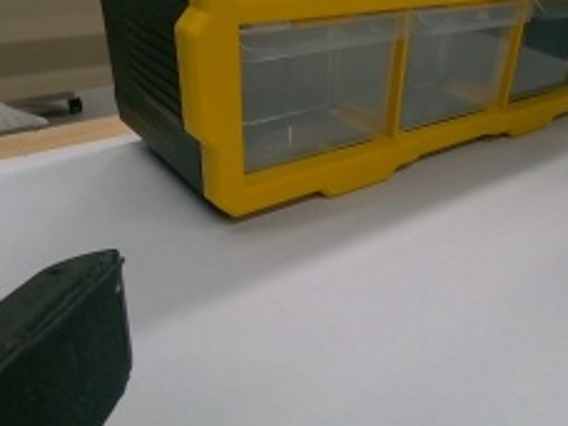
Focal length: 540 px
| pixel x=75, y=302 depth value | 82 mm. |
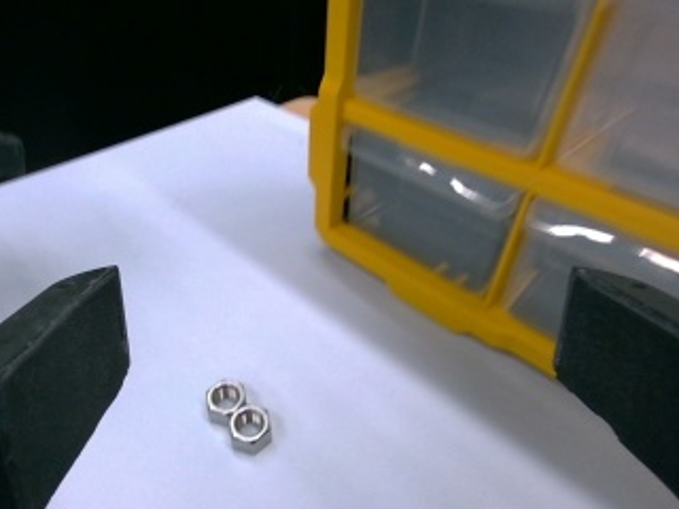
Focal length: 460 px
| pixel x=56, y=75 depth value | 1080 mm. |
